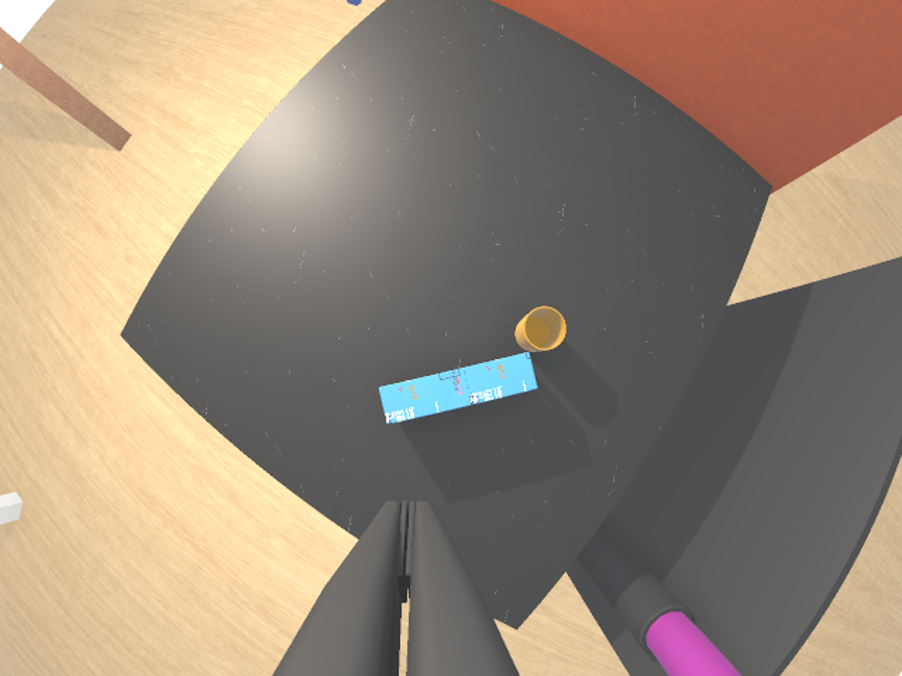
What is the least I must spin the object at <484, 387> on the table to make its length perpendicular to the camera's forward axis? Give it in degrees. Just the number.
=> 13
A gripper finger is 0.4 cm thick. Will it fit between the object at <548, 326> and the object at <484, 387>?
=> yes
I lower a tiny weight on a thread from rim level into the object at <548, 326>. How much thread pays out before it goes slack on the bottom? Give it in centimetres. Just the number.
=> 6.5
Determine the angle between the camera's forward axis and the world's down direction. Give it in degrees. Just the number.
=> 5
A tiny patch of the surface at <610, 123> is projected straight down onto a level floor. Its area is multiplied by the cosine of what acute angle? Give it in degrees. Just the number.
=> 0
